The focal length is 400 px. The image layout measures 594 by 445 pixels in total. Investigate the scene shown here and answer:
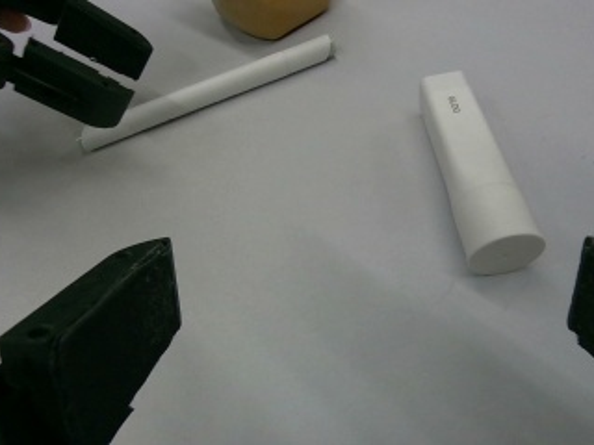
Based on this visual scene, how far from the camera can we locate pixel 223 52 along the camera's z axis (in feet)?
0.834

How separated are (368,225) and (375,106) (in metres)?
0.070

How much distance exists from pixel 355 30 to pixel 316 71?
4.1 centimetres

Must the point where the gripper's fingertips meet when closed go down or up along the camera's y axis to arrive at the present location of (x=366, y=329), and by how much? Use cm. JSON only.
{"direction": "down", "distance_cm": 2.8}

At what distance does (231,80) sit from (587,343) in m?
0.200

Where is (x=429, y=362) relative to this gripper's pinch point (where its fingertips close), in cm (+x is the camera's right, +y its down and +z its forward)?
(2.3, 3.7, 1.5)

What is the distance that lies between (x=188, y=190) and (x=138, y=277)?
12.0 centimetres

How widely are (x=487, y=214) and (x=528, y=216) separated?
0.013 meters

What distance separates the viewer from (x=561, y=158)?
156 millimetres

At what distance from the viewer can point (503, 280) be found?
0.440 feet

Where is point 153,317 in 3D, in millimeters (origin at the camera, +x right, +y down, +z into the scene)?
(-28, 19, 82)

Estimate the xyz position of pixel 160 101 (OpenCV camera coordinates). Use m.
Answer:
(-0.072, -0.065, 0.222)

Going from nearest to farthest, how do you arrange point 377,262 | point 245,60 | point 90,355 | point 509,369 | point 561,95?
point 90,355, point 509,369, point 377,262, point 561,95, point 245,60

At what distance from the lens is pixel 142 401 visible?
141mm

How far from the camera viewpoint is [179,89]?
224mm

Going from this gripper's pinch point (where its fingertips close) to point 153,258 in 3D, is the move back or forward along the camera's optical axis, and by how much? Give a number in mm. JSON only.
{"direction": "back", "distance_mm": 29}

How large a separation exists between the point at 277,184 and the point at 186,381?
0.287 ft

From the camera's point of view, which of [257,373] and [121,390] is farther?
[257,373]

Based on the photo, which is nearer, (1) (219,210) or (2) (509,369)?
(2) (509,369)

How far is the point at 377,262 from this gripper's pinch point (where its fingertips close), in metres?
0.041

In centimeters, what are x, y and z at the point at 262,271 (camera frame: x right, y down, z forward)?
(-1.3, 1.9, 15.9)

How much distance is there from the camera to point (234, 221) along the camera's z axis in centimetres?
17.7

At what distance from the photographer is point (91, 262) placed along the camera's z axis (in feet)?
0.597

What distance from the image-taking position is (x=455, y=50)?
8.17 inches

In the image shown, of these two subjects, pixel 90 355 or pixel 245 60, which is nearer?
pixel 90 355

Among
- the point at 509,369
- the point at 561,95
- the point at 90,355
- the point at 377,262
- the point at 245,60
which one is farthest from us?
the point at 245,60

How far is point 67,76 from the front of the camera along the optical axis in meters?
0.173
